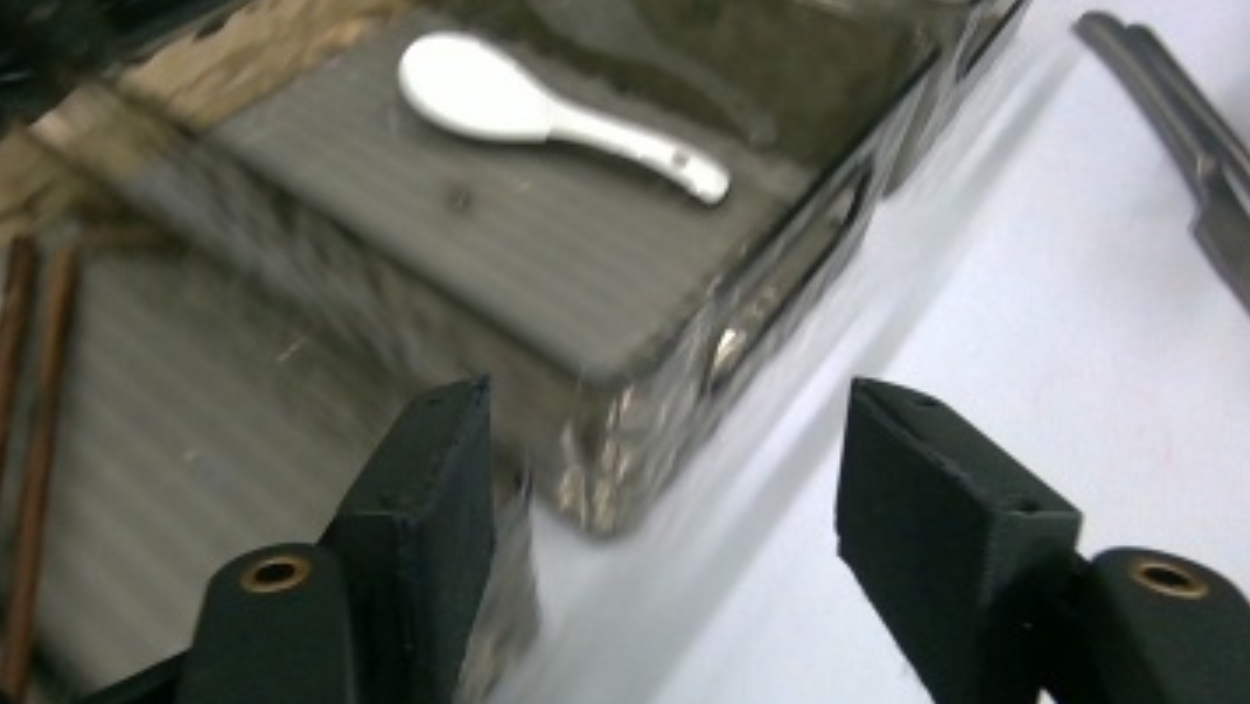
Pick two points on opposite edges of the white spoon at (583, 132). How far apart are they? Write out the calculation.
Physical size ≈ 13.8 cm
Endpoints: (400, 59), (725, 189)
Size in pixels = √((725 - 400)² + (189 - 59)²) = 350 px
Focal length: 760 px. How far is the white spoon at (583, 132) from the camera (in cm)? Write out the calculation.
Depth = focal length × physical size / size in pixels = 760 × 13.8 / 350 = 30.0 cm
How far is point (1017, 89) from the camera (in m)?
0.322
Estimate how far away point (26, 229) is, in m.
0.270
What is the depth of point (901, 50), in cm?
22.3
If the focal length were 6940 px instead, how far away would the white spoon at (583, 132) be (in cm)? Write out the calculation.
Depth = focal length × physical size / size in pixels = 6940 × 13.8 / 350 = 273.6 cm
